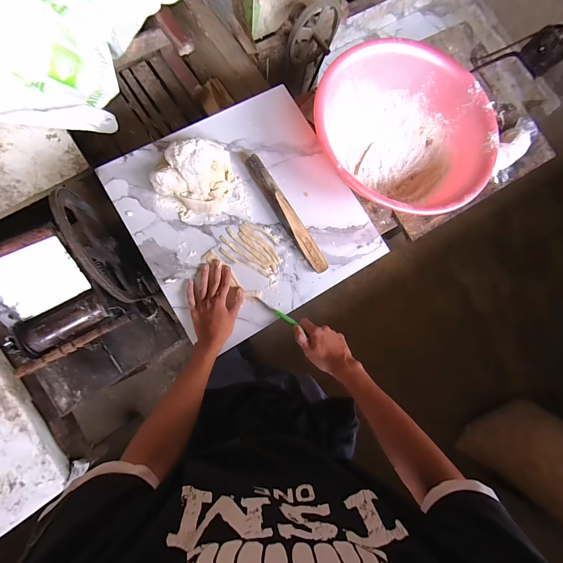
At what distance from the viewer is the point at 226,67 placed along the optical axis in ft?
3.151

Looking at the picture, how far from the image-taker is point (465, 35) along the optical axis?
2.654 ft

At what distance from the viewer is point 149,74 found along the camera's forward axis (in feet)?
3.562

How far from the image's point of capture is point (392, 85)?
71.3 centimetres

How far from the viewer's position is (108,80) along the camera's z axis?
2.741ft

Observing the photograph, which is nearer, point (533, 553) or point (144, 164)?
point (533, 553)

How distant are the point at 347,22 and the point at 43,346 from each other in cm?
204.2

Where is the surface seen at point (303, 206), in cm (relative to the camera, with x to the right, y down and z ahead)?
(5.1, -17.6, 66.9)

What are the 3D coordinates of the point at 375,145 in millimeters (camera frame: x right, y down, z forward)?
(235, -341, 715)

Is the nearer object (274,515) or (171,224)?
(274,515)

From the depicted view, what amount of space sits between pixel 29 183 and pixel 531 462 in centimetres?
211.8

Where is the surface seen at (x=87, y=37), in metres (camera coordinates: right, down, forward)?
(-0.524, -0.660, 0.770)

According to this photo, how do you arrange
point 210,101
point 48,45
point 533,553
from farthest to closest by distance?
point 210,101 > point 48,45 > point 533,553

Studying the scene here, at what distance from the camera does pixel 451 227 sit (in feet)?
5.723

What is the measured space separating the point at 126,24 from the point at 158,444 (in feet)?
3.613

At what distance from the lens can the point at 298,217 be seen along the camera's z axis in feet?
2.130

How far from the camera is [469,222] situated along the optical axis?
67.09 inches

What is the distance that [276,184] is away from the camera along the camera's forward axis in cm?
63.5

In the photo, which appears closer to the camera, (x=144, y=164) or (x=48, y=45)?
(x=144, y=164)

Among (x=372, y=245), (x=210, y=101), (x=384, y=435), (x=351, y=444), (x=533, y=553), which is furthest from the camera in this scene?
(x=210, y=101)

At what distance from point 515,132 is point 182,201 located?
843mm

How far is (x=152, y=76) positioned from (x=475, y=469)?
2119 mm

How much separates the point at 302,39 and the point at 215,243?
766mm
